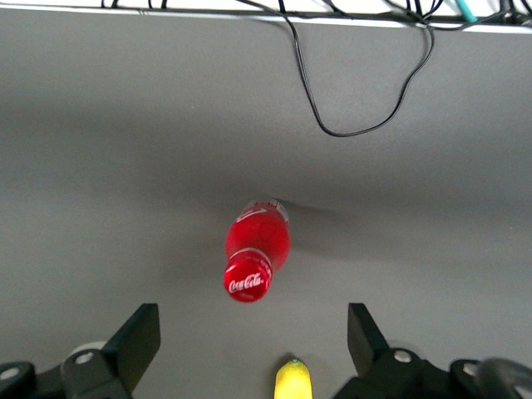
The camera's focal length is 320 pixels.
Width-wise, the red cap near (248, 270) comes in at 26 millimeters.
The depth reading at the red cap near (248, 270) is 181 millimeters.
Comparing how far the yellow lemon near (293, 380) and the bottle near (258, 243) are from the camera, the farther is the yellow lemon.
